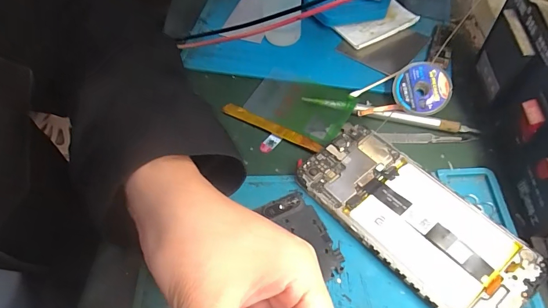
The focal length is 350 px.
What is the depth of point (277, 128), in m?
0.292
